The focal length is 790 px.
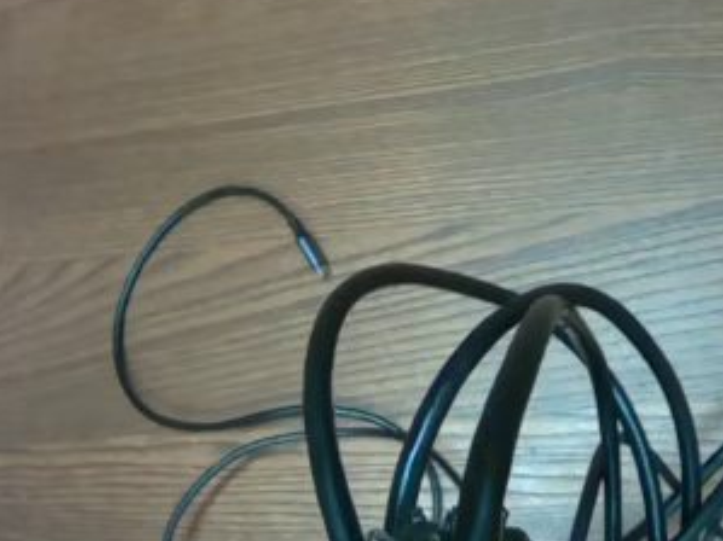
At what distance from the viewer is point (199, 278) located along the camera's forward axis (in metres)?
0.528

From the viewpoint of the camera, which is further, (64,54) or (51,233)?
(64,54)

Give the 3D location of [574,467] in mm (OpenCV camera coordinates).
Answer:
(120, 111, 426)

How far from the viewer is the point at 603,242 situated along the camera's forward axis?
45.5cm

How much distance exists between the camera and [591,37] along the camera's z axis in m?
0.494

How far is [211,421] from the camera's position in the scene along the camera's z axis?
498 millimetres

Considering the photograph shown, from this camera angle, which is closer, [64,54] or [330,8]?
[330,8]

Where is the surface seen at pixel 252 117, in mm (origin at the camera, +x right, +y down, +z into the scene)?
(-71, -104, 551)

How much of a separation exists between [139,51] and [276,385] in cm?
27.1

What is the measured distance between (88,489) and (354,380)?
0.179 meters

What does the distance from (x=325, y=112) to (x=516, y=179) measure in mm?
140

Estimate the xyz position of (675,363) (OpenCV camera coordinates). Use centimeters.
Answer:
(17.9, 5.3, 42.4)

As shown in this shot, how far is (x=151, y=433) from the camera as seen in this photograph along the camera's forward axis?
0.508 meters

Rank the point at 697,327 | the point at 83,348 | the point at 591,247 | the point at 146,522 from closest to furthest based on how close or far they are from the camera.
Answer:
the point at 697,327 < the point at 591,247 < the point at 146,522 < the point at 83,348

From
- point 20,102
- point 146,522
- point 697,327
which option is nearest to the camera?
point 697,327

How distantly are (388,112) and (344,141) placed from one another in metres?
0.034

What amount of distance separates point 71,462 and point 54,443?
1.8 cm

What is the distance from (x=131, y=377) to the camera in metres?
0.523

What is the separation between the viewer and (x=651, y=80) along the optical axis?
1.555 ft

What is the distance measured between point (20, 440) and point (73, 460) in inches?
1.61

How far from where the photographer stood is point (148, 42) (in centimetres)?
59.4

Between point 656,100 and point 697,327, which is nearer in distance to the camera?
point 697,327

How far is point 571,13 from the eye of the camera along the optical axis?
0.503m
